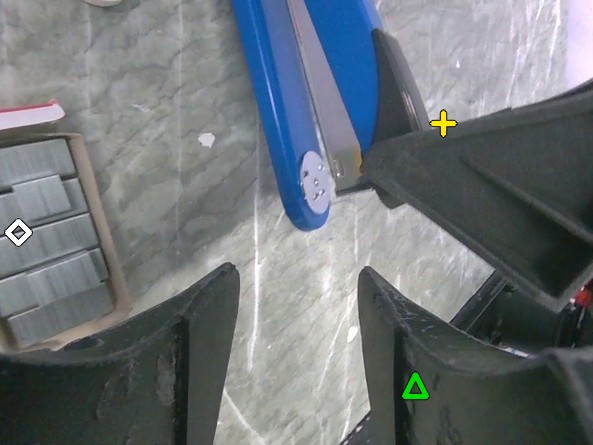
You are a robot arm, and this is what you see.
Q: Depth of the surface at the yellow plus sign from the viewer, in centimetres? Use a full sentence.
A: The distance from the camera to the surface at the yellow plus sign comes out to 30.1 cm.
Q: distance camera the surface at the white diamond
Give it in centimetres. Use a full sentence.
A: The z-distance from the camera to the surface at the white diamond is 13.3 cm.
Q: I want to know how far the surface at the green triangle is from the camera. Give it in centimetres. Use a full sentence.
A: The distance from the camera to the surface at the green triangle is 6.8 cm.
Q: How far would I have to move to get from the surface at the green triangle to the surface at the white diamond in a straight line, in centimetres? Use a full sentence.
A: Between the surface at the green triangle and the surface at the white diamond, the distance is 13.1 cm.
